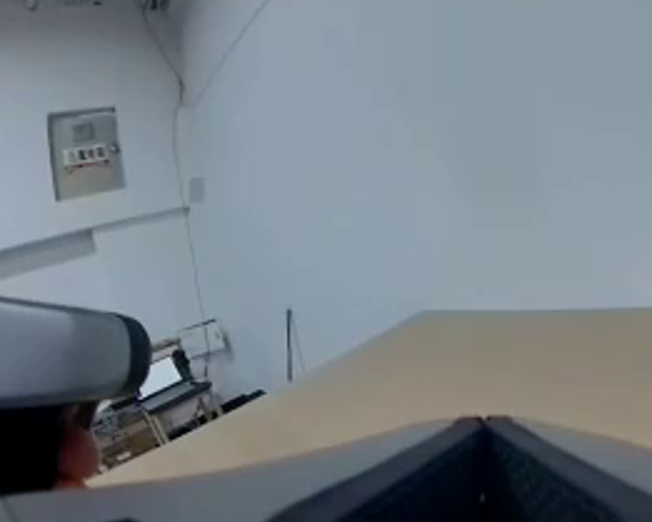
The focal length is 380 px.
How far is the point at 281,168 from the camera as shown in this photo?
1.650 metres

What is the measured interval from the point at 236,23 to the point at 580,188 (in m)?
1.812

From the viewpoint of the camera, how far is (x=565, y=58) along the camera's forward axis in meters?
0.605

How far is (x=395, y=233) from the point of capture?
1.161 meters

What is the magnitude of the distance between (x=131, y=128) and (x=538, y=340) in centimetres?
273.8

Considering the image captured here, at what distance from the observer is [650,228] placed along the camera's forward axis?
0.547 meters

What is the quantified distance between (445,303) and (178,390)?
5.722 feet

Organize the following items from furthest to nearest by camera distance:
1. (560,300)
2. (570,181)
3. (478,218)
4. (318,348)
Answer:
(318,348) > (478,218) > (560,300) > (570,181)

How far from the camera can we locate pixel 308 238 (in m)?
1.592

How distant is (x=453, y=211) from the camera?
95.7 centimetres

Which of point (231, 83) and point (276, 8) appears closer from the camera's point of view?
point (276, 8)

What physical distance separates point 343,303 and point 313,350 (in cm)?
42.9

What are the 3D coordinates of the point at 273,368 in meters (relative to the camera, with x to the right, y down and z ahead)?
(-0.325, 0.628, 2.321)

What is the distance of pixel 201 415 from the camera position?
2.412 metres

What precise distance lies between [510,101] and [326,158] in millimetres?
750

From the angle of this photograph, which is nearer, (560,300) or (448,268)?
(560,300)

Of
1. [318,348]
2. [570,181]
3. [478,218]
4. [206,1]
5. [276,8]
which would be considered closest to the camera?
[570,181]

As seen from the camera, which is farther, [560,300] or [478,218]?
[478,218]

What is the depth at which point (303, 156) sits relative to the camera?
148.2 centimetres

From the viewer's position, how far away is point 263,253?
1.987 metres

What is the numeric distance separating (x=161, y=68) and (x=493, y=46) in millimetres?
2561

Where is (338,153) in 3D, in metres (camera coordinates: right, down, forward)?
(0.031, -0.366, 1.300)

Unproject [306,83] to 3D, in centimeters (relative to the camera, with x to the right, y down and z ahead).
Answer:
(-10.3, -64.8, 137.2)
